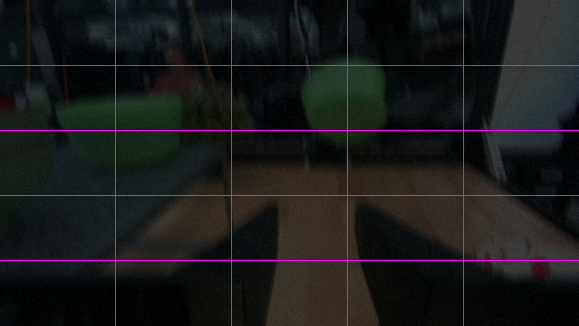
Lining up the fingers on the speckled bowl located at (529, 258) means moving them 24.4 cm right and 14.3 cm down.
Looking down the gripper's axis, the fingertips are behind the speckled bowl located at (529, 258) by 16.3 cm.
